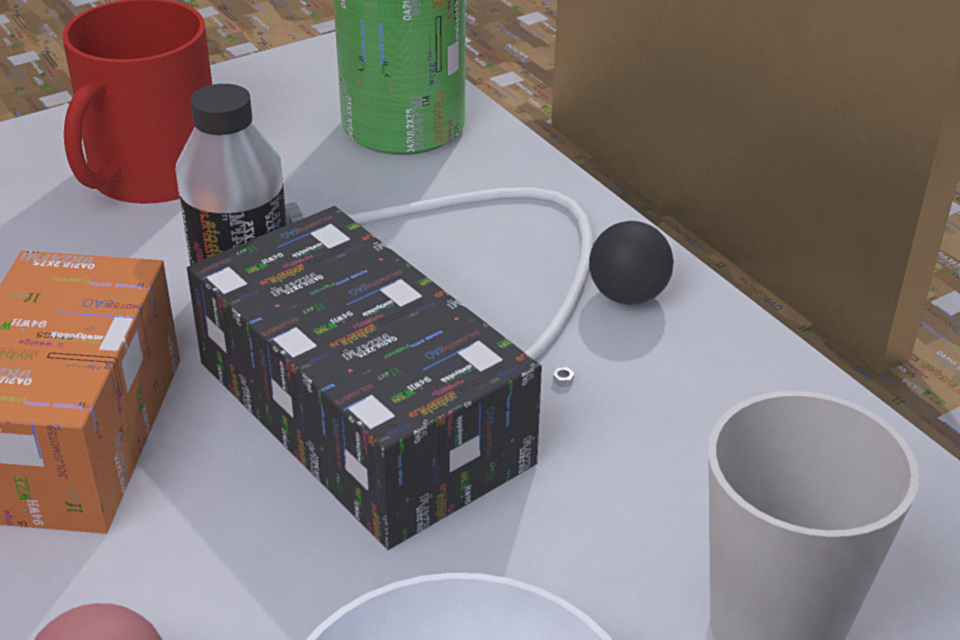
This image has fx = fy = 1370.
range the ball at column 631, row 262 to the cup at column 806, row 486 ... 19.6cm.
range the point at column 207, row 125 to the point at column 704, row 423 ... 29.2cm.
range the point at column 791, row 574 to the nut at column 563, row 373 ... 22.5cm.
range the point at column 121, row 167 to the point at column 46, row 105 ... 158.4cm.
